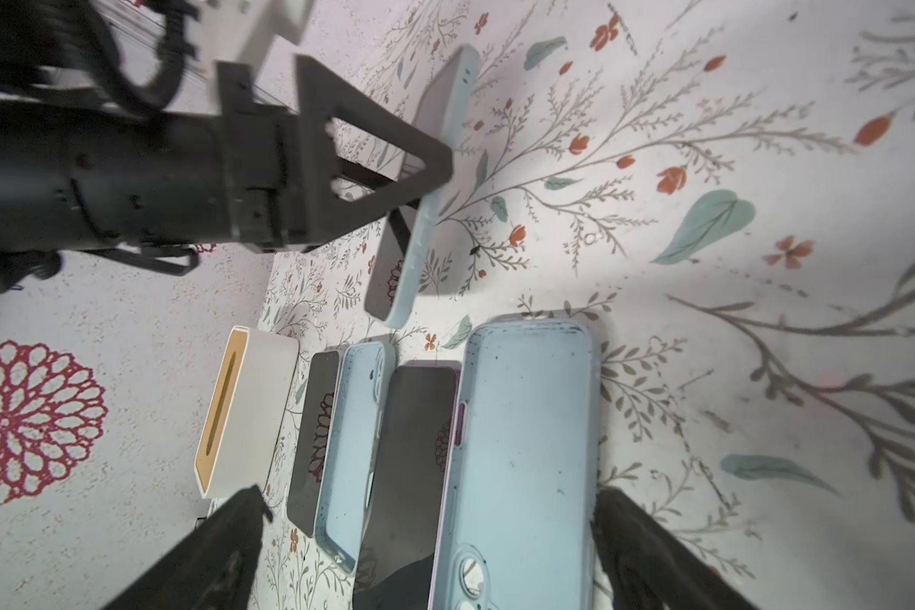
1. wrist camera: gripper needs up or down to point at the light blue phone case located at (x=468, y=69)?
up
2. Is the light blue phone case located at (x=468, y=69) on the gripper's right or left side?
right
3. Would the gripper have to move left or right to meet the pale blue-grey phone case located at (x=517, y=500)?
right
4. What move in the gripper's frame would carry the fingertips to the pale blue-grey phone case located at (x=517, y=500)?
39 mm right, 58 mm down and 47 mm forward
